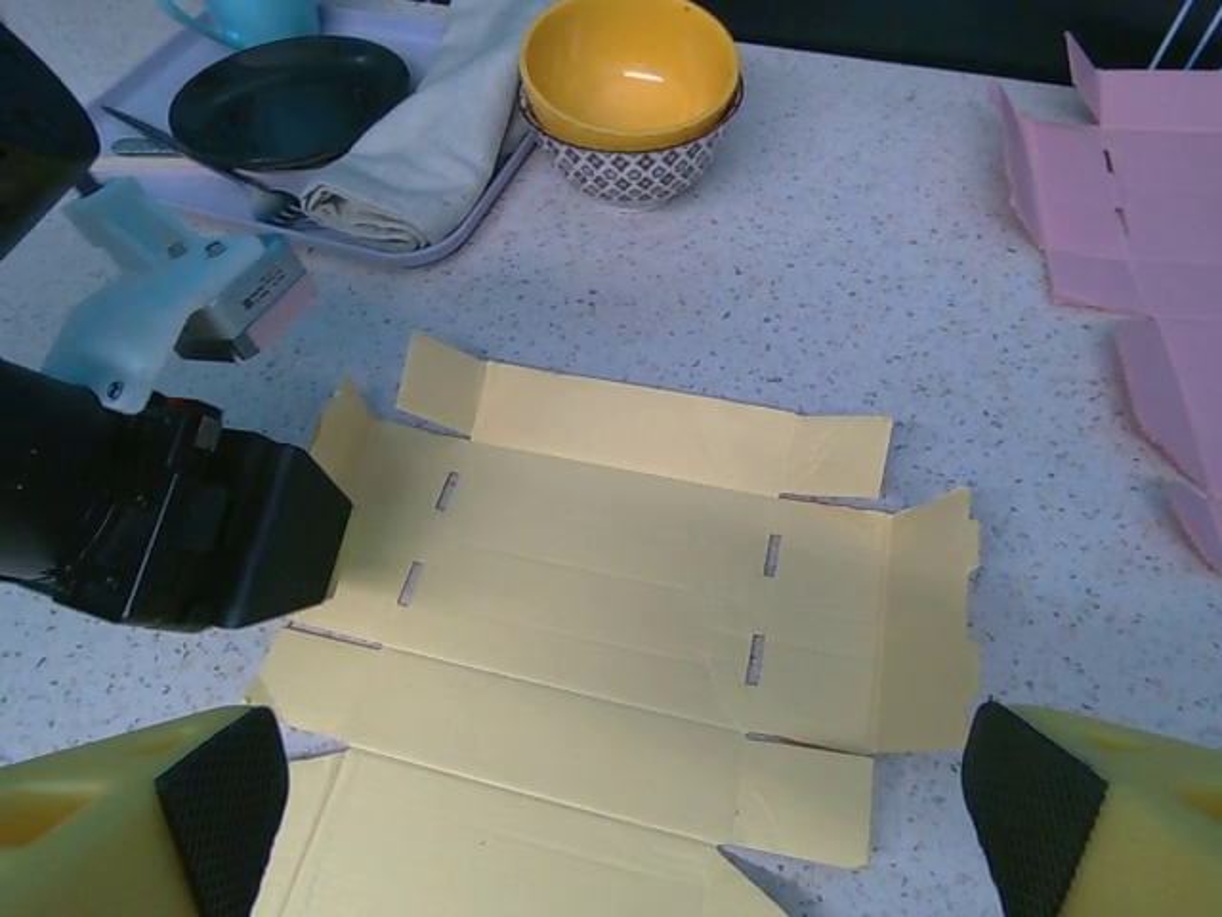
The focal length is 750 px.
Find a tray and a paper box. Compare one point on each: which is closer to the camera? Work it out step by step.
Tray: pixel (146, 90), depth ≈ 51.9 cm
Paper box: pixel (583, 600), depth ≈ 30.6 cm
Depths: 30.6 < 51.9
Answer: paper box
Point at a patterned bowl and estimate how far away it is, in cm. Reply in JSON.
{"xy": [621, 180], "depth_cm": 37.9}
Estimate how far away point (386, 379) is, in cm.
37.5
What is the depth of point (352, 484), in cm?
34.1
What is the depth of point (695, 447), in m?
0.341
